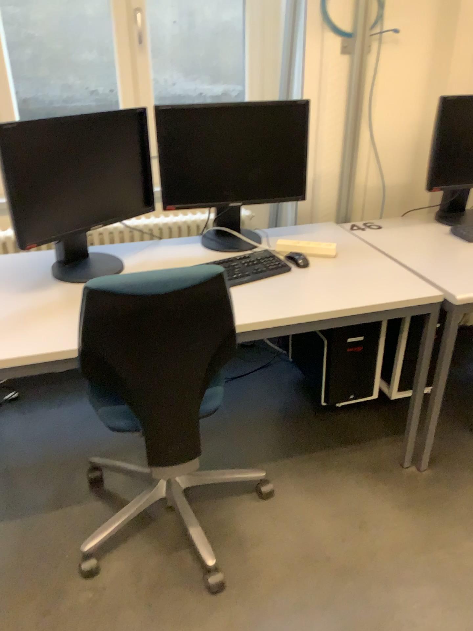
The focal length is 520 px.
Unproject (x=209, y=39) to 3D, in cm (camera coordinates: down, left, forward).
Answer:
(-214, 21, 414)

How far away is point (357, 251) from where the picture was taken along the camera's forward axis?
79.0 inches

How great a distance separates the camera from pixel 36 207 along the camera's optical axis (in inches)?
62.0

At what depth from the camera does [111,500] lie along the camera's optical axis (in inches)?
73.0

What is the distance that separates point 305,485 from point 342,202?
1.23 m

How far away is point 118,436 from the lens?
7.02ft

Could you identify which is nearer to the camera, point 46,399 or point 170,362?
point 170,362

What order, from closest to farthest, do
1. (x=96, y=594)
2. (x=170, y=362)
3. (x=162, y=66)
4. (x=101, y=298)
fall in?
(x=101, y=298) → (x=170, y=362) → (x=96, y=594) → (x=162, y=66)

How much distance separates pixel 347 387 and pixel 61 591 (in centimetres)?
119

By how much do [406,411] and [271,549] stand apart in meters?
0.92

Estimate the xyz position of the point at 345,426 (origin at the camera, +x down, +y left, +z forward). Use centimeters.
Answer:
(50, -46, 220)

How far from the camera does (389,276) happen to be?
1789 mm

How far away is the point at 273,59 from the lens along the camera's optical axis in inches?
101

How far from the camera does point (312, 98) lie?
2182 millimetres

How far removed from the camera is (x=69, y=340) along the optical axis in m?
1.42

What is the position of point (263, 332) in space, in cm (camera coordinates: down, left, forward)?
(7, -8, 152)

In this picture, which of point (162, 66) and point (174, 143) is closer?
point (174, 143)

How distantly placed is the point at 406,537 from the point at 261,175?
1.36 m

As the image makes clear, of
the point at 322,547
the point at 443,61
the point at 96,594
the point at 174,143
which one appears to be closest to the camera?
the point at 96,594

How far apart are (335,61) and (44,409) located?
1923mm

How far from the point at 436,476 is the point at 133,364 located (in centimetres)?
127

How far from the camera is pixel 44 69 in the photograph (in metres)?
3.83

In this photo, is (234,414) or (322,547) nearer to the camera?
(322,547)
